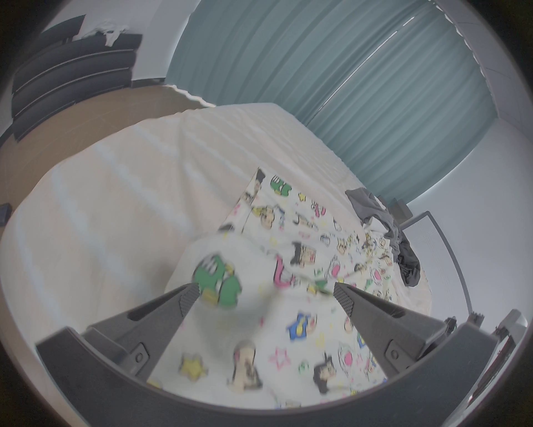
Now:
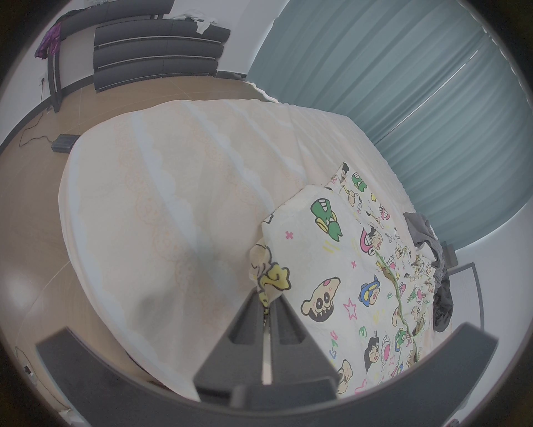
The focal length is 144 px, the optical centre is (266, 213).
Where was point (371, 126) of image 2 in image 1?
[300, 108]
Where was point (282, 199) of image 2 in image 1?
[157, 276]
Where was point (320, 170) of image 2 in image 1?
[217, 198]
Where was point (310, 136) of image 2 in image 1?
[209, 149]
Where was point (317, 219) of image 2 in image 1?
[203, 292]
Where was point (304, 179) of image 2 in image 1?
[189, 227]
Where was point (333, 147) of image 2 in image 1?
[245, 151]
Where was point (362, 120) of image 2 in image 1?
[290, 104]
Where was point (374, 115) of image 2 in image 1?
[301, 96]
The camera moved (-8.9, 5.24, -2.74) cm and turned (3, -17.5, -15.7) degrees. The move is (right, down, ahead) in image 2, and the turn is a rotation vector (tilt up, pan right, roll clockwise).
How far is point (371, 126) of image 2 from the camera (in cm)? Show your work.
Same point in image 1: (300, 108)
Lens distortion: too large to triangulate
Estimated depth ≈ 101.7 cm
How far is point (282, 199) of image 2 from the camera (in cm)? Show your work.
Same point in image 1: (157, 276)
Lens distortion: too large to triangulate
Estimated depth ≈ 15.1 cm
